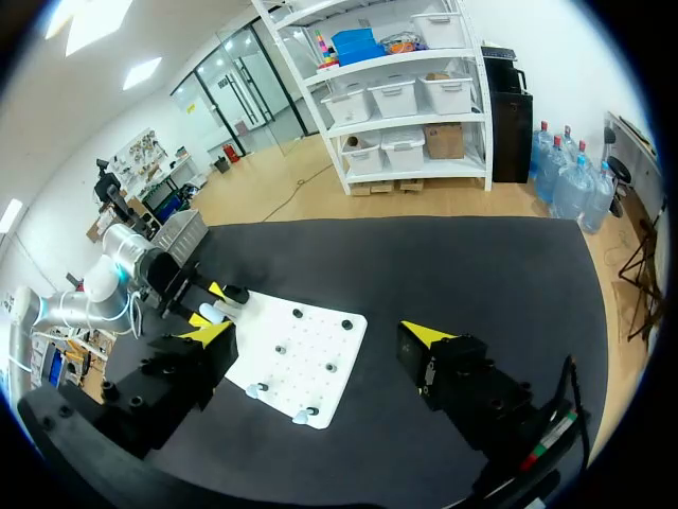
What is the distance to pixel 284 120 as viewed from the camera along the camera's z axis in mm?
3195

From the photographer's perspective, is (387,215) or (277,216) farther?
(277,216)

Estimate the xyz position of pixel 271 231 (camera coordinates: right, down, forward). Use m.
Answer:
(-0.123, -0.036, 0.503)

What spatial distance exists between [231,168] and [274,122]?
4.247 ft

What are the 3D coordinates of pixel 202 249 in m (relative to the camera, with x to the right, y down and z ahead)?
(-0.358, 0.007, 0.586)

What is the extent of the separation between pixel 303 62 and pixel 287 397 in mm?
1894

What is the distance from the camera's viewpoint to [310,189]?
6.983ft

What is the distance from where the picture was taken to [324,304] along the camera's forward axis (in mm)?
325

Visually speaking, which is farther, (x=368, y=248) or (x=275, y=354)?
(x=368, y=248)

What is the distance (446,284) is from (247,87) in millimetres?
3309

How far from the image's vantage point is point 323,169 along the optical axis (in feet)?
7.65

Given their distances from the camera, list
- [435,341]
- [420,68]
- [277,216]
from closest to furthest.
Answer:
[435,341] → [420,68] → [277,216]

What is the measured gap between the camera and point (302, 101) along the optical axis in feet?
9.73

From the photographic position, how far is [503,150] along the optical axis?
1064 millimetres

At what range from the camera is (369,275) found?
33.1 cm

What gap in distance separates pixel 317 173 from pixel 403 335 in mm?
2366

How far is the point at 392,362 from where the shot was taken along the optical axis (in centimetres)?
23.3

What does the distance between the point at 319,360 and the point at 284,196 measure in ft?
6.92

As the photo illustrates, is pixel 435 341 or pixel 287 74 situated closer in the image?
pixel 435 341

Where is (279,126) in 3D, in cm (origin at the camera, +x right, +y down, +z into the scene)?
(-75.8, -197.3, 323.7)

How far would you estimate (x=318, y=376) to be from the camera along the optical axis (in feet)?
0.81

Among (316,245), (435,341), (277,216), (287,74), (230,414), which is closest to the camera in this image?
(435,341)

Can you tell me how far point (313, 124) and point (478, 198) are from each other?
2.87 m
